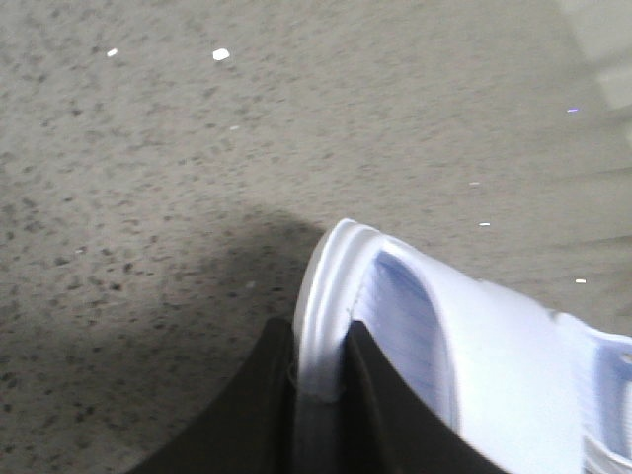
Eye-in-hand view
Q1. For the slipper at x=475, y=364 and pixel x=384, y=145, which is farther from the camera?
A1. pixel x=384, y=145

Q2. Need to know if pixel x=235, y=210 is further from the camera than pixel x=90, y=111. Yes or no?
A2. yes

Q3. Checking: how far is pixel x=524, y=397 from my camera right now?
A3. 0.14 meters

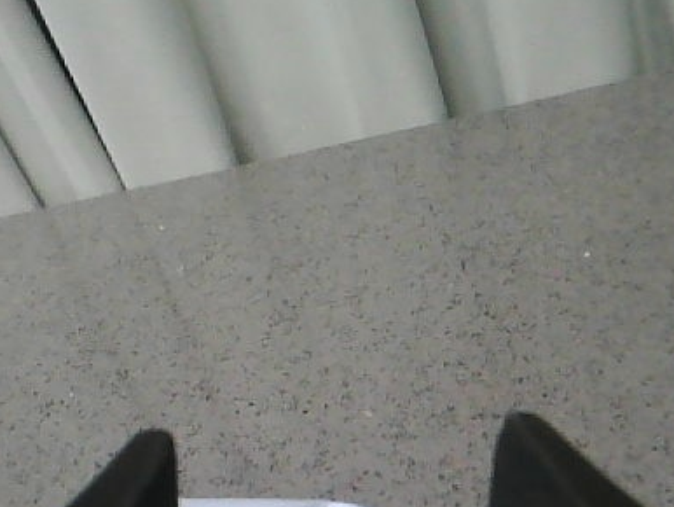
Q4. Need to know if pixel x=336, y=312 is further from the camera than the curtain at x=295, y=6. Yes or no?
A4. no

Q5. Checking: how far is pixel x=318, y=179 from my camera right now?
A5. 0.62 meters

